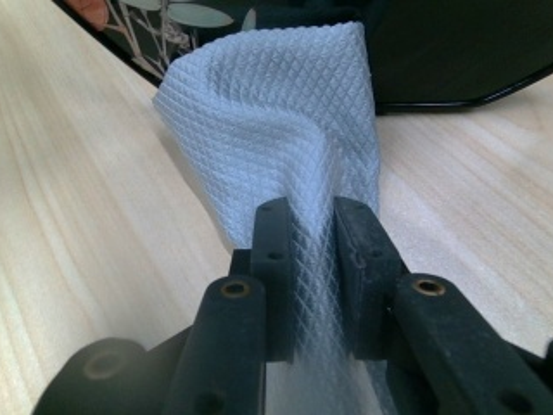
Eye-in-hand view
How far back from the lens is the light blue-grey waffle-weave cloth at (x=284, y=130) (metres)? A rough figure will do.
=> 0.10 m.
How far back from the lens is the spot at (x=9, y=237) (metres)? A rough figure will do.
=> 0.14 m.
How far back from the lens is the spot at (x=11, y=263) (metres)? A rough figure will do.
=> 0.13 m.
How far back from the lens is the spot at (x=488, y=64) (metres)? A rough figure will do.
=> 0.11 m.
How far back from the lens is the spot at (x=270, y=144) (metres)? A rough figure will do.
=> 0.10 m.
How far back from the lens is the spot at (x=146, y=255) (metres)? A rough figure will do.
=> 0.13 m.
